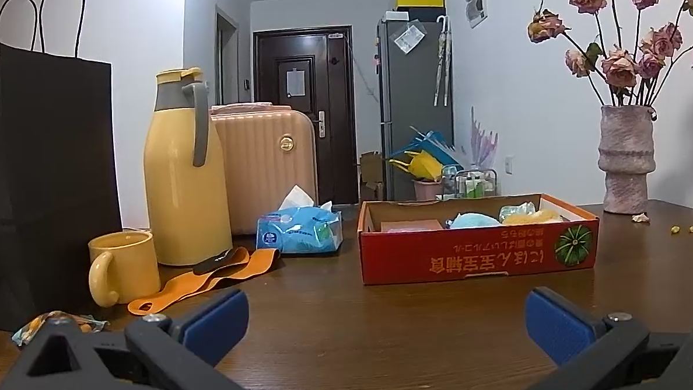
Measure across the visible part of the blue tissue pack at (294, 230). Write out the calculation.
Physical size ≈ 13.7 cm
Edges: (257, 232), (342, 229)
Size in pixels = √((342 − 257)² + (232 − 229)²) = 85 px
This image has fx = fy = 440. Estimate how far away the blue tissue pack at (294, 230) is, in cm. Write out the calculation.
Depth = focal length × physical size / size in pixels = 440 × 13.7 / 85 = 70.9 cm
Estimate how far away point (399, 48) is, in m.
3.308
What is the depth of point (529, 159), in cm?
197.1
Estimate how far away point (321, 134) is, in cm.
503.3
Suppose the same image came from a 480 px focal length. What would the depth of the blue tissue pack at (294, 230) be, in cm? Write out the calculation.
Depth = focal length × physical size / size in pixels = 480 × 13.7 / 85 = 77.4 cm
